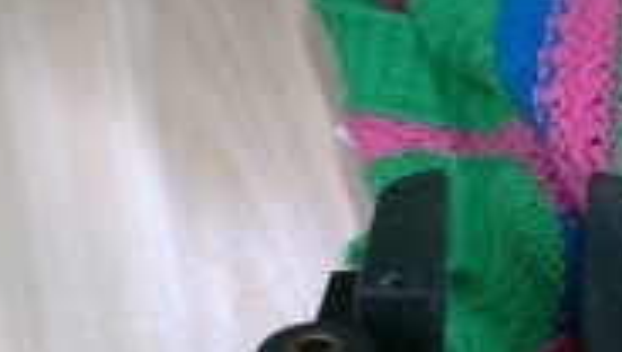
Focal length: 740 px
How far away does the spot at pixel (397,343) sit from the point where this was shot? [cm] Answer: 6.7 centimeters
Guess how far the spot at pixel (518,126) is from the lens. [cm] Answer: 12.0 centimeters
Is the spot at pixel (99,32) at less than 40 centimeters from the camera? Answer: Yes
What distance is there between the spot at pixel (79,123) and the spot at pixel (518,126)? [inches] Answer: 5.0 inches
